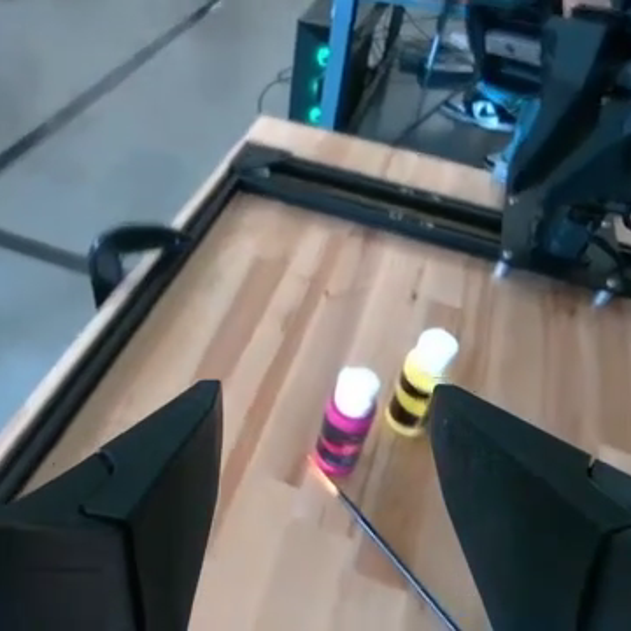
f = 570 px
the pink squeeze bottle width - 3.2 centimeters.
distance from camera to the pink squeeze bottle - 37.9 centimeters.
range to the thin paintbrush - 39.1 centimeters.
